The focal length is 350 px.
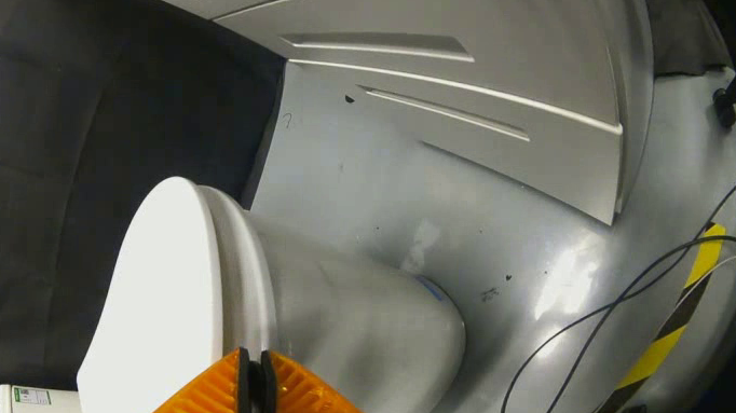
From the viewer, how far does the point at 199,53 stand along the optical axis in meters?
0.827

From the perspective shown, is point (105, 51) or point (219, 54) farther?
point (219, 54)

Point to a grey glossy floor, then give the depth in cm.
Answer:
[510,267], 50.8 cm

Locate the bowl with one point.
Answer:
(365, 327)

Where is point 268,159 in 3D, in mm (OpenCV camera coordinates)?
(-276, -155, 957)

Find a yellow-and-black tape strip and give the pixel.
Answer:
(662, 343)

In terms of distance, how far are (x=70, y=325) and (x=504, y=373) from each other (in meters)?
1.065

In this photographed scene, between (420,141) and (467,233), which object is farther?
(420,141)

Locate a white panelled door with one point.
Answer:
[403, 9]

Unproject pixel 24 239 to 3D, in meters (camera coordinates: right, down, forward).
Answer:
(-0.843, 0.103, 0.572)

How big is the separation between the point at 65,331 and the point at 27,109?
729 millimetres

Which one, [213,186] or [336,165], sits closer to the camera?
[336,165]

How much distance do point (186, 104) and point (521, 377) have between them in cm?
103.7

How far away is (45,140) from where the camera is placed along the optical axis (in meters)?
0.578

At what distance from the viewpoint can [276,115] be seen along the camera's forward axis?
967 mm

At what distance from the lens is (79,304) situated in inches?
27.54

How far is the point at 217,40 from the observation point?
0.859m

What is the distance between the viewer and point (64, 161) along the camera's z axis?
2.054 ft

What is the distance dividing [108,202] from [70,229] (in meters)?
0.136

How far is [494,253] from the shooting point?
0.530 meters

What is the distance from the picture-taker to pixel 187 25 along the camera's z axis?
77.7 centimetres
